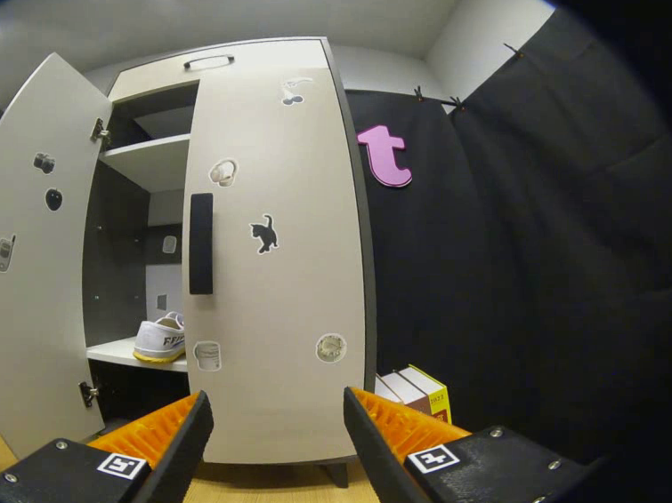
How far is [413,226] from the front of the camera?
0.977 m

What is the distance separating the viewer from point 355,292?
1.327 feet

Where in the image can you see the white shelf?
(127, 351)

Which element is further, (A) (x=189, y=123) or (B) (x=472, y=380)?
(B) (x=472, y=380)

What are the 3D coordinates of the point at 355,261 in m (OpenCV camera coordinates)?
(0.029, 0.017, 0.413)

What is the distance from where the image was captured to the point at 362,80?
164.0 centimetres

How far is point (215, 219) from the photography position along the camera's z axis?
39.0cm

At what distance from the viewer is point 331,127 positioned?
0.451 m

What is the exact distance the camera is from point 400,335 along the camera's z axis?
894mm

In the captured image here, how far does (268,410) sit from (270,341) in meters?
0.124

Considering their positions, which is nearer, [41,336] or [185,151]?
[41,336]

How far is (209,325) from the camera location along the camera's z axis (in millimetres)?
360

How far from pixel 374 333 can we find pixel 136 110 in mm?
753

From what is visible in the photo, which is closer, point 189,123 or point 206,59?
point 206,59

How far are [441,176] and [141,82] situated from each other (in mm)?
1037

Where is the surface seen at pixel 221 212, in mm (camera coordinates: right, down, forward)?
(-167, -66, 393)

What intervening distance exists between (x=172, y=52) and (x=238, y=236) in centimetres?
61.8

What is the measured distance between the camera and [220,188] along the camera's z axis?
1.311 feet
